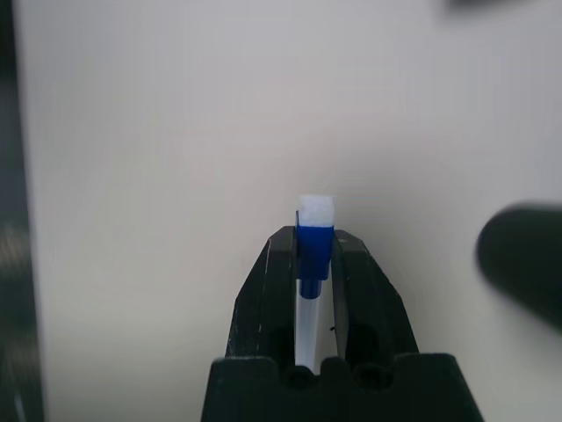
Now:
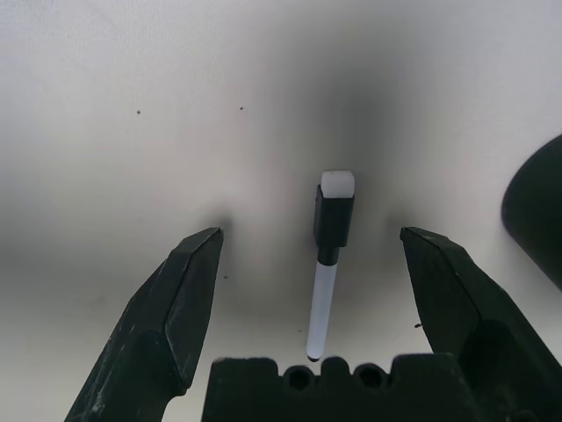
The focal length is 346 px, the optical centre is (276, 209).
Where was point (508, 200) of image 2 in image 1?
[481, 267]
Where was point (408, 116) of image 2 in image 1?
[397, 231]
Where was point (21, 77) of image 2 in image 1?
[191, 252]
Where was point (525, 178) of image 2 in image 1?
[484, 251]
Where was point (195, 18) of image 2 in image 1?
[275, 208]
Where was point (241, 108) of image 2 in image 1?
hidden
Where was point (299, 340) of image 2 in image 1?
hidden
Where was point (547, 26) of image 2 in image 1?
[452, 173]
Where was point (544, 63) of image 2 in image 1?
[461, 189]
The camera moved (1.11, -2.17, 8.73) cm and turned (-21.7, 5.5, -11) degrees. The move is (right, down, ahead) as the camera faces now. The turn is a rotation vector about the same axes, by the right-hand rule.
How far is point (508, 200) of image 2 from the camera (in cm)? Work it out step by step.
In image 1: (481, 267)
Lens distortion: small
With the camera's turn undone = (481, 267) rotated by (21.7, -5.5, 11) degrees = (435, 169)
Shift in x = 435 - 508 = -73 px
Pixels from centre = 435 - 276 = 159 px
Depth = (focal length · move right - pixels from centre · move ahead) / shift = (346 · 1.11 - 159 · 8.73) / (-73) = (384.06 - 1388.07) / (-73) = -1004.01 / (-73) = 13.8 cm
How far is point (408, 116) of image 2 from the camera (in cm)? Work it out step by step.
In image 1: (397, 231)
Lens distortion: small
With the camera's turn undone = (397, 231) rotated by (21.7, -5.5, 11) degrees = (371, 119)
Shift in x = 371 - 408 = -37 px
Pixels from centre = 371 - 276 = 95 px
Depth = (focal length · move right - pixels from centre · move ahead) / shift = (346 · 1.11 - 95 · 8.73) / (-37) = (384.06 - 829.35) / (-37) = -445.29 / (-37) = 12.0 cm
